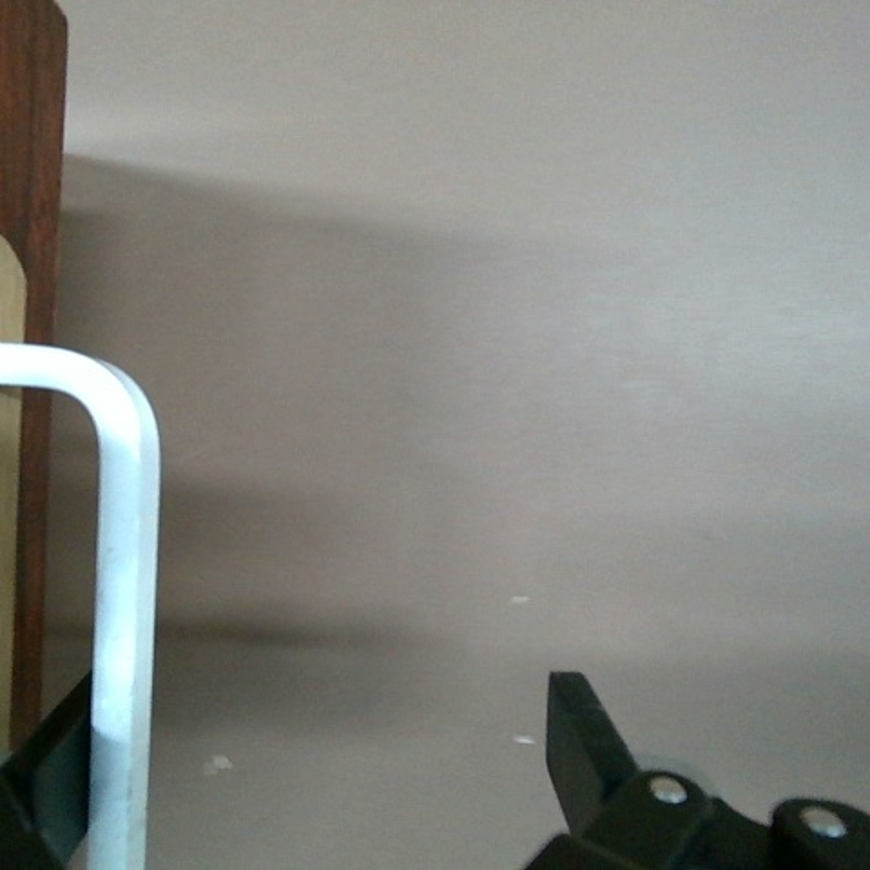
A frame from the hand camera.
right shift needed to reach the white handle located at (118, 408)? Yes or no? no
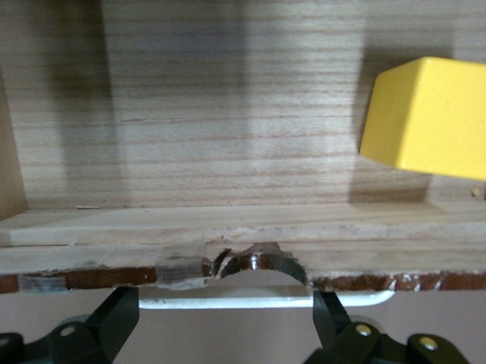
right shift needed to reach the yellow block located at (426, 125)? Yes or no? yes
